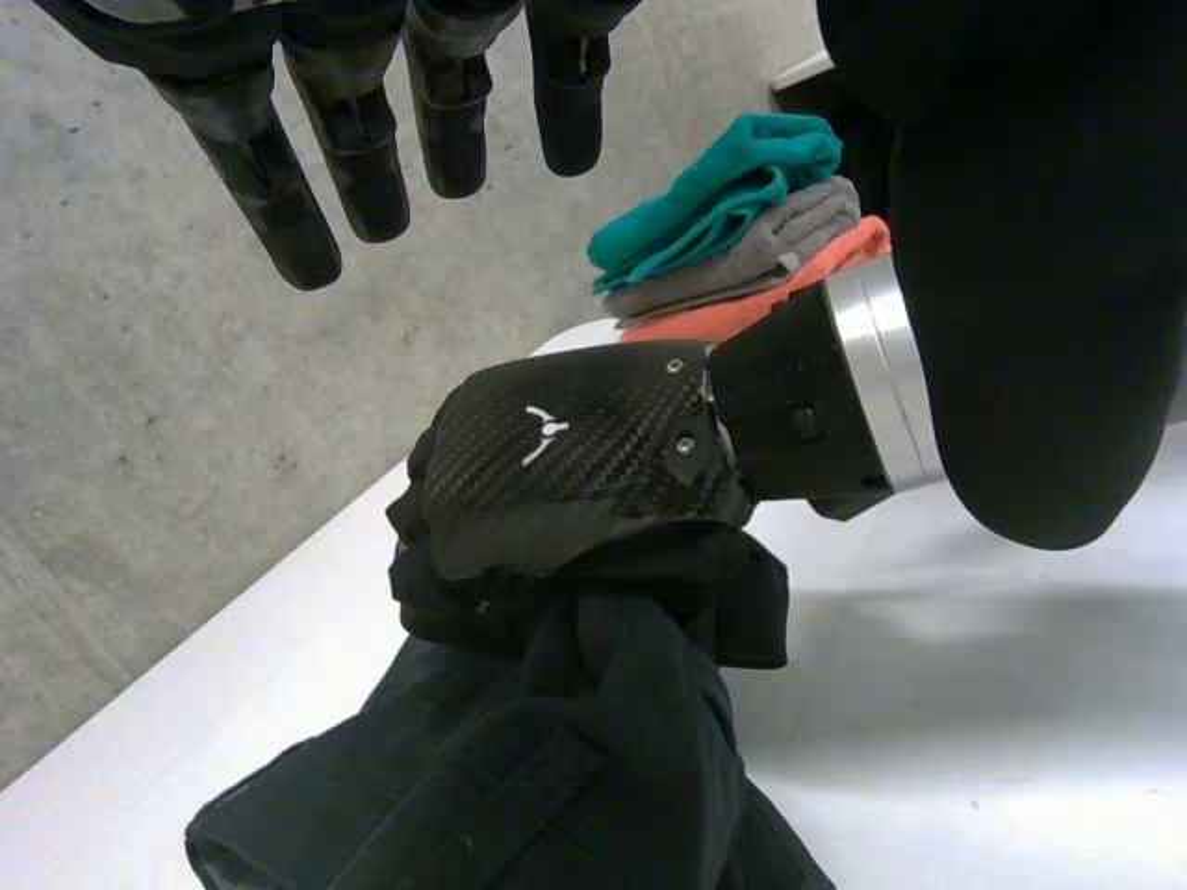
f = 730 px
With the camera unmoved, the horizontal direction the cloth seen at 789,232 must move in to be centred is left.
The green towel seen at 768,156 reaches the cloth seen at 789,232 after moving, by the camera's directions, 0.023 m right, 0.049 m down and 0.029 m forward.
